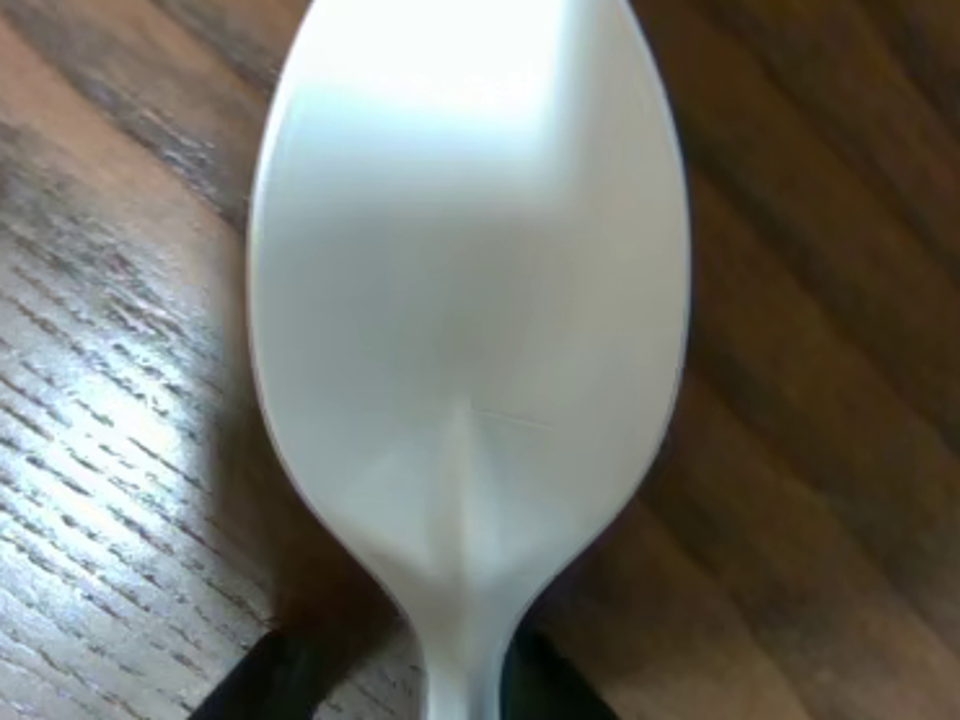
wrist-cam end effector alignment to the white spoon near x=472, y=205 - right by 0.01 meters / up by 0.05 meters
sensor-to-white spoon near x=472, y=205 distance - 0.07 meters
